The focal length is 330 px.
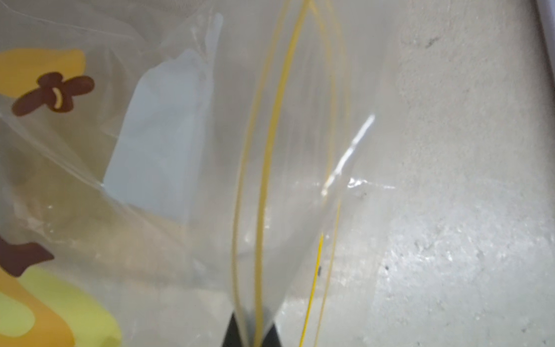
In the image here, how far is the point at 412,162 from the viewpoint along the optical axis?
6.01 inches

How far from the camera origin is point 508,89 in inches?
5.63

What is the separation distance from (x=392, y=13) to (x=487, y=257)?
11.1 centimetres

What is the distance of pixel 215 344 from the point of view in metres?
0.185

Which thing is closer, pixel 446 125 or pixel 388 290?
pixel 446 125

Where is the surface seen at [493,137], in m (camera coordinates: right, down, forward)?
(0.092, -0.015, 0.148)

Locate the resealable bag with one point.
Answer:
(156, 138)

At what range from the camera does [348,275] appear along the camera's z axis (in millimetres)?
168

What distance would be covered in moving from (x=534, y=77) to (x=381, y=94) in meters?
0.061

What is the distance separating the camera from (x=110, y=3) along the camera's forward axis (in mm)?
144

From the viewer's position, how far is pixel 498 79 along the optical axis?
142 mm

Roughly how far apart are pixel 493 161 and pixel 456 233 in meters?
0.034

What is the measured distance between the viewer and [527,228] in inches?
6.16

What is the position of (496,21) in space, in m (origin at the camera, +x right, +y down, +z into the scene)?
(0.089, -0.059, 0.137)

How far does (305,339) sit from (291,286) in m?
0.027

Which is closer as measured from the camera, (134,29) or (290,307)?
(134,29)

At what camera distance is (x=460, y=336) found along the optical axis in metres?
0.171
